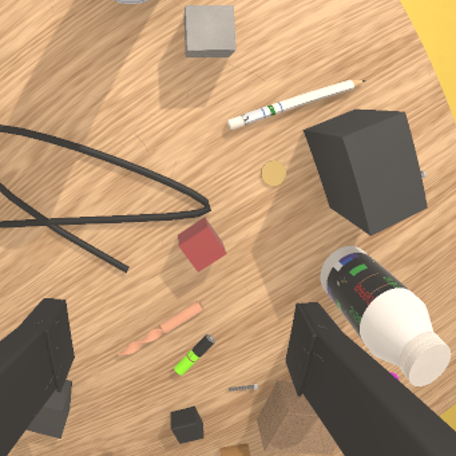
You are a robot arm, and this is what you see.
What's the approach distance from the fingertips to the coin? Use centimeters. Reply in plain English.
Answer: Around 16.6 cm to go.
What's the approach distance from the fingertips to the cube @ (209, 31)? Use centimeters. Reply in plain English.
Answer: Around 13.8 cm to go.
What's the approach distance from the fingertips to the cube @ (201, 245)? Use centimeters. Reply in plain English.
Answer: Around 14.2 cm to go.
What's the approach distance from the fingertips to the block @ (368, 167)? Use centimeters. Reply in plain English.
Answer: Around 10.1 cm to go.
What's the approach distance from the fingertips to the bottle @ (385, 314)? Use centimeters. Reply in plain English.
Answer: Around 7.5 cm to go.
